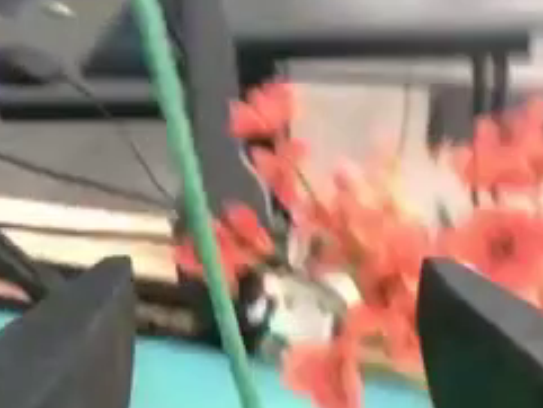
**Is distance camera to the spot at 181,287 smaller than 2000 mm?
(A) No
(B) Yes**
B

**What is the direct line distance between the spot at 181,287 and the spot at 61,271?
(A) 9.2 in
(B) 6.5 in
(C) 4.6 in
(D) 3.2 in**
C

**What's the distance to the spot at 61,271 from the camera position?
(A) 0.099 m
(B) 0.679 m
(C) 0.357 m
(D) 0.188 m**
B

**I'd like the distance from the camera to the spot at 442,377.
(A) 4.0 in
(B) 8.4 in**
A

